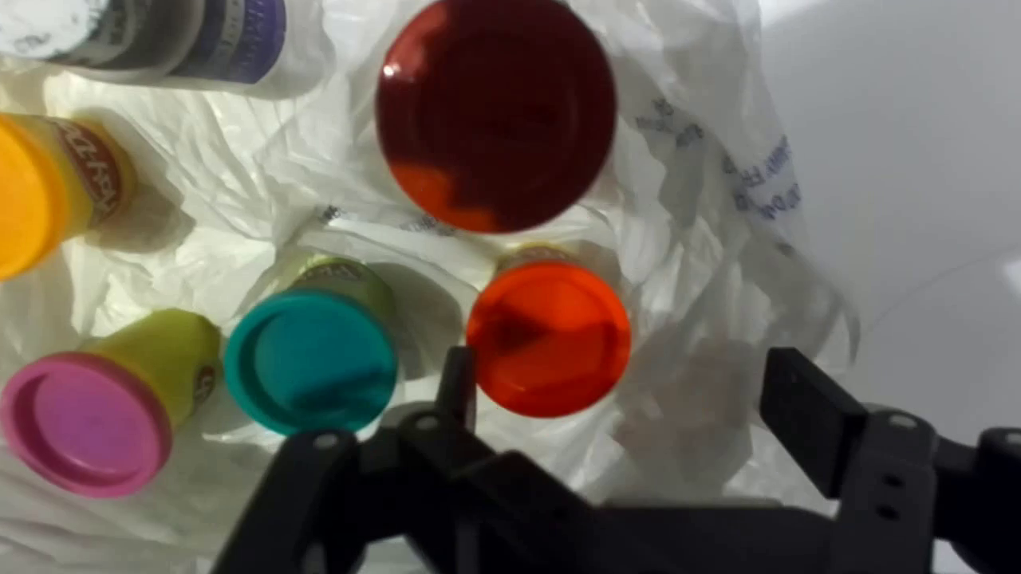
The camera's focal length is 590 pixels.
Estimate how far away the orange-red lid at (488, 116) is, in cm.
10.6
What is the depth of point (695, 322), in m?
0.188
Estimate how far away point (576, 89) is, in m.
0.103
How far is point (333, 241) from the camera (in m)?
0.208
